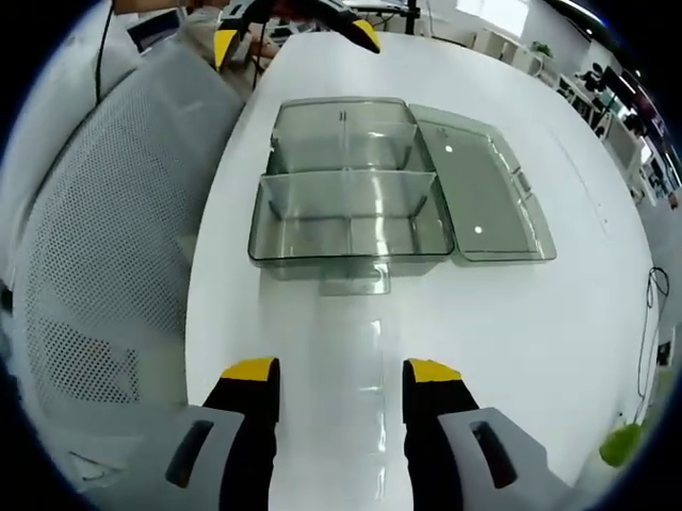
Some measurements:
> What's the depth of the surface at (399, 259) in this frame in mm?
116
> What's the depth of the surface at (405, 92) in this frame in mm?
252
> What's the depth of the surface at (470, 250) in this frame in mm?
135
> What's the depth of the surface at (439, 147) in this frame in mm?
171
